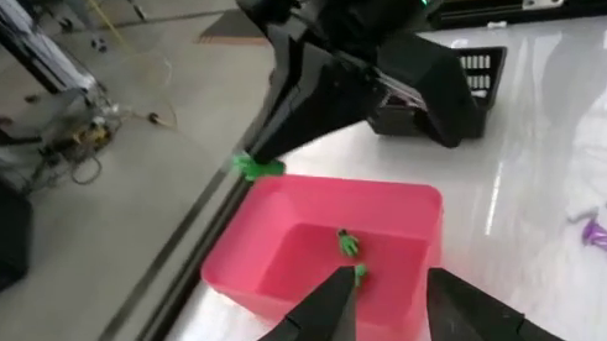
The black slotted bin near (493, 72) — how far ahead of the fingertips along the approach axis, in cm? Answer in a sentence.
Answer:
The forward distance from the fingertips along the tool axis to the black slotted bin near (493, 72) is 38.6 cm.
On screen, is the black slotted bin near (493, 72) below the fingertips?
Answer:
No.
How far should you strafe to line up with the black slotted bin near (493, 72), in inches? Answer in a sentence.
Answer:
Compared with the fingertips, the black slotted bin near (493, 72) sits off to the side by 5.7 in to the right.
